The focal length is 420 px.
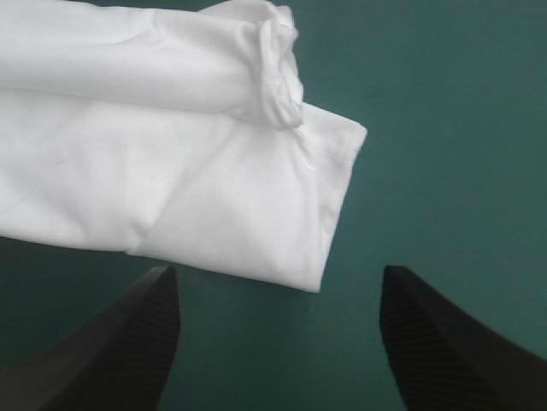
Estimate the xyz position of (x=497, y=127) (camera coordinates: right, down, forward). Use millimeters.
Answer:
(148, -38, 280)

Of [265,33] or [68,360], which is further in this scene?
[265,33]

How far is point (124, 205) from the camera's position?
270 millimetres

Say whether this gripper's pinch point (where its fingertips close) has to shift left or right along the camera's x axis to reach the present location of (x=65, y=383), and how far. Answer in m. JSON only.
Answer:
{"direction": "left", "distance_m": 0.034}

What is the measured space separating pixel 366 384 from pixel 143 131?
21.6 cm

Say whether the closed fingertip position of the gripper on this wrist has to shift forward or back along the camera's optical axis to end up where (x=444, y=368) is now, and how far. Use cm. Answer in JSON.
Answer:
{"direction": "back", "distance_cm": 4.1}

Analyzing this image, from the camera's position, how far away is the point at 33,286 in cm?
27.2

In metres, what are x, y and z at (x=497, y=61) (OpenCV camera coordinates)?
(0.148, -0.082, 0.282)

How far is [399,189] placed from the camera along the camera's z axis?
27.9 cm

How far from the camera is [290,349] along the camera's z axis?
0.28 meters

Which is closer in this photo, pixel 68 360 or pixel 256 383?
pixel 68 360

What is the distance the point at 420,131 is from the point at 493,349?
22.1 centimetres

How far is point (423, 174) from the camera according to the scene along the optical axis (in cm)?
27.9

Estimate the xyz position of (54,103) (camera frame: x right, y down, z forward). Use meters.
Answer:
(-0.138, -0.052, 0.268)

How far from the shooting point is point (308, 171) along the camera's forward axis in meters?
0.28

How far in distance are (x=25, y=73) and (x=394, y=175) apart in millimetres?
234

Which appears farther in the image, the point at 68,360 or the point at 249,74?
the point at 249,74

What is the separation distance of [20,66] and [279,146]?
0.16m

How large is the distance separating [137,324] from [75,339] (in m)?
0.01

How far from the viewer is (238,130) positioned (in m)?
0.27

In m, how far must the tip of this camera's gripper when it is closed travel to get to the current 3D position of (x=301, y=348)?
0.17

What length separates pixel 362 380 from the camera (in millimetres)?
275

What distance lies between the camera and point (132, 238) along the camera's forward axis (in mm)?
270

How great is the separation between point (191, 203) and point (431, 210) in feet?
0.51

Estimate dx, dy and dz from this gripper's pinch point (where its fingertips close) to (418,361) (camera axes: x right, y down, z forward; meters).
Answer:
(0.031, 0.007, -0.027)
